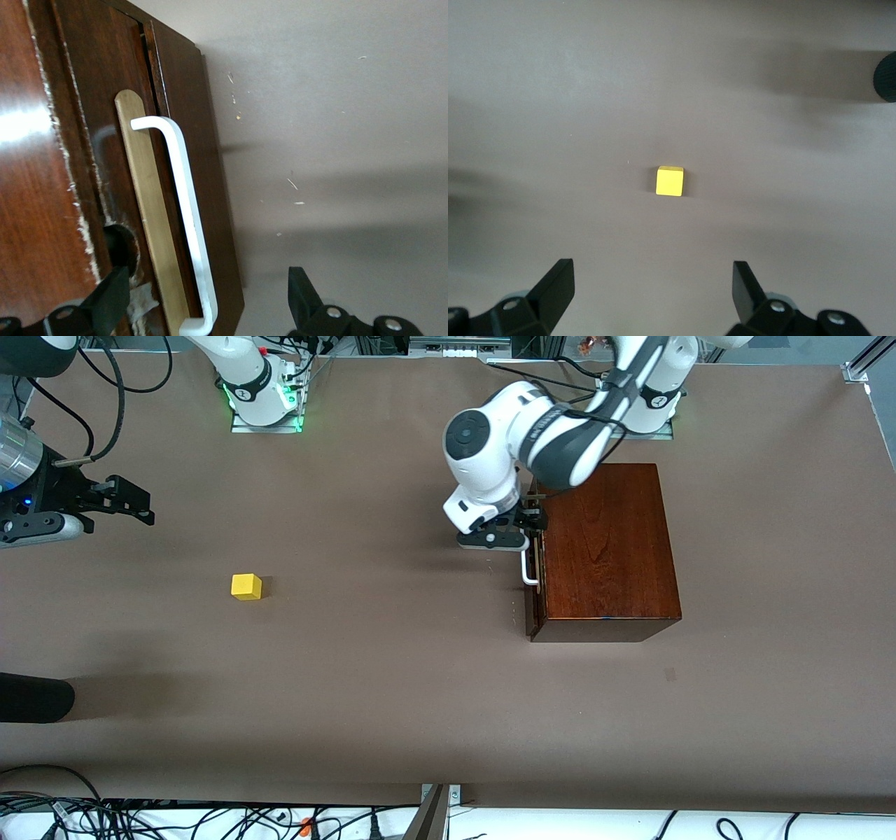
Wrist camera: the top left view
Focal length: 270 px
gripper approach offset of the handle @ (186, 210) ... 0.8 inches.
Up/down (gripper camera) from the gripper's centerline to the handle @ (186, 210) ... Up.
the handle @ (186, 210) lateral offset from jaws ... 0.6 inches to the left.
